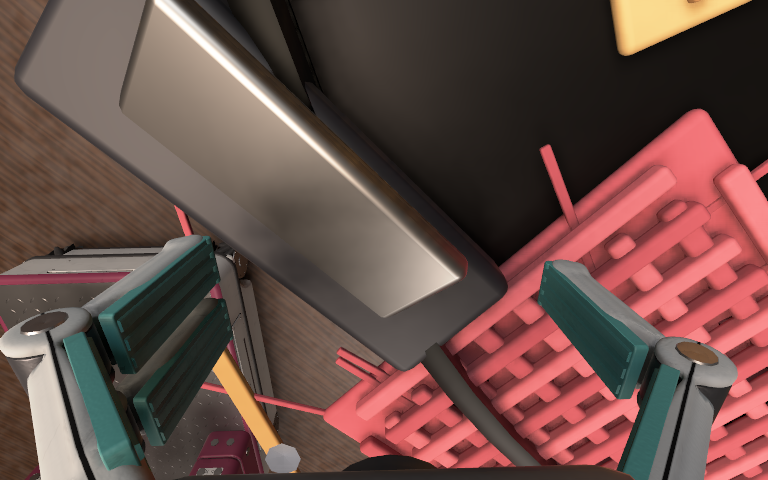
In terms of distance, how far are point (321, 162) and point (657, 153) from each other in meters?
0.16

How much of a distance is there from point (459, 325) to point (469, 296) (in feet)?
0.06

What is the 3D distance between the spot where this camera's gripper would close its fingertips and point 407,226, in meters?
0.03

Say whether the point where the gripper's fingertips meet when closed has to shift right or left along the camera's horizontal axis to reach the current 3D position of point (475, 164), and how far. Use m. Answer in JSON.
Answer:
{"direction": "right", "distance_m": 0.048}

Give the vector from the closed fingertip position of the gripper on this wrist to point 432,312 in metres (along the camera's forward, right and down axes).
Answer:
(0.042, 0.025, 0.019)

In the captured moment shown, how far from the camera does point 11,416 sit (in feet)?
4.13

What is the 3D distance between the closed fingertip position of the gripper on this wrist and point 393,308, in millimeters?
40

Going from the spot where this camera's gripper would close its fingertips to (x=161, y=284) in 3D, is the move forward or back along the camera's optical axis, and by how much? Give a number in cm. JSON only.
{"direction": "back", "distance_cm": 3.7}

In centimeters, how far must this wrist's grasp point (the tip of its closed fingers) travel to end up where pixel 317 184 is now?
4.6

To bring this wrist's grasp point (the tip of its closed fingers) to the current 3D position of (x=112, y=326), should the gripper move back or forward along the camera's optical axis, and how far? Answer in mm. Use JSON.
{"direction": "back", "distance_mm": 52}

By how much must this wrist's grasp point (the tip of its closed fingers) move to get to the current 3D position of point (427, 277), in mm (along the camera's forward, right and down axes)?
(18, 19, -1)

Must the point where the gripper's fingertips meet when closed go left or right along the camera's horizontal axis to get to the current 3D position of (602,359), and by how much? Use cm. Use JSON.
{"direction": "right", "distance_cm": 6.2}

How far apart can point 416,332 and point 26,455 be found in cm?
199.2

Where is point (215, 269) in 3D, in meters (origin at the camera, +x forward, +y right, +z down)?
(0.124, -0.061, 0.011)

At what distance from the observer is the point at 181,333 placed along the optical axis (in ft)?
0.37

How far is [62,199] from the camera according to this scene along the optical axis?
945 mm

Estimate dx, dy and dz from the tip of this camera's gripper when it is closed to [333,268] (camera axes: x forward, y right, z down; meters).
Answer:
(0.029, -0.023, -0.004)

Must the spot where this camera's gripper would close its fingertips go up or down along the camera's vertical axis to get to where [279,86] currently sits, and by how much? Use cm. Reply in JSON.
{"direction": "up", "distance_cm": 7.1}

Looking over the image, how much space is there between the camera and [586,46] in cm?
15.8

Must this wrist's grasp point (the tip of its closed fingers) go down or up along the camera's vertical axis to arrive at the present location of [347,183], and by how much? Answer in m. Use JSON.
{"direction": "up", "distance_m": 0.038}
